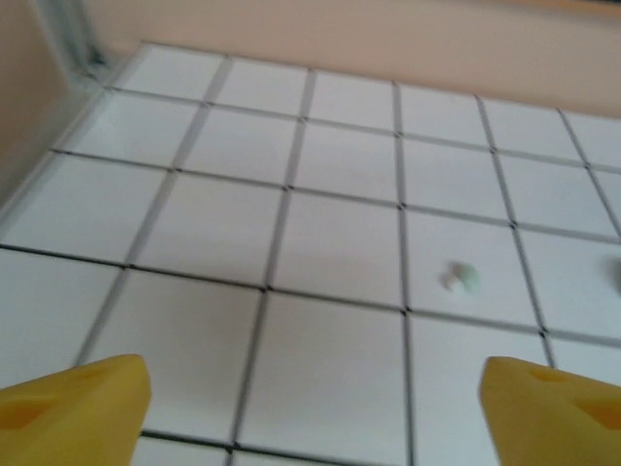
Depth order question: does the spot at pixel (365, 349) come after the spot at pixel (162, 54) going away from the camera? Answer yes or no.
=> no
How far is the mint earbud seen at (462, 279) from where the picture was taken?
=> 11.5 in
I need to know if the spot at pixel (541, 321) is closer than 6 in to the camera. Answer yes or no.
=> no
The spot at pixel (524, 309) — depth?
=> 11.1 in
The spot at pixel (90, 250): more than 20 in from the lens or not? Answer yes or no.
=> no
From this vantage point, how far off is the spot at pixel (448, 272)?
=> 11.6 in
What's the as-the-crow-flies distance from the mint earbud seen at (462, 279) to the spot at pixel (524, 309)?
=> 1.9 in
